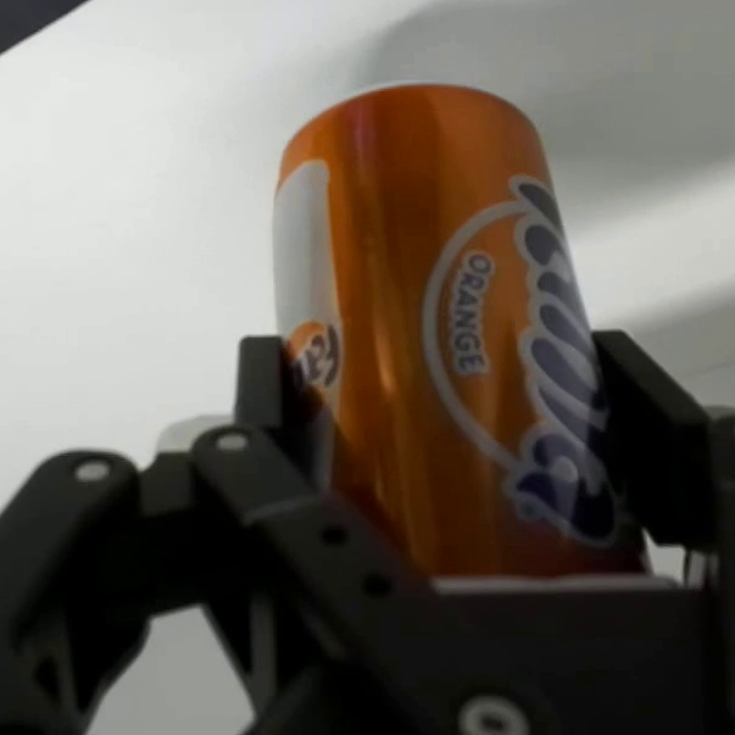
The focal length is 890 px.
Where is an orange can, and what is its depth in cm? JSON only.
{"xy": [434, 322], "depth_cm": 13.8}
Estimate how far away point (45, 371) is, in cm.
33.4
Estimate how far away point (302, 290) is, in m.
0.156
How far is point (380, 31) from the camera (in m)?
0.201
